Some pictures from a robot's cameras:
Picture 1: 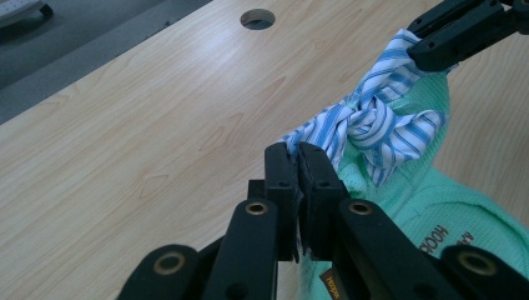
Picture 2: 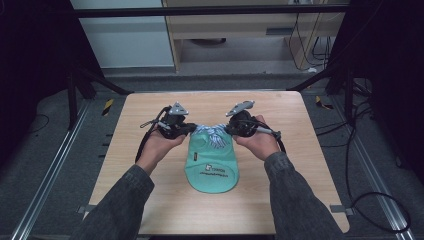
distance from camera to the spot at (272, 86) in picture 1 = 0.31 m
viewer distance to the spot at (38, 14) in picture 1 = 1.35 m
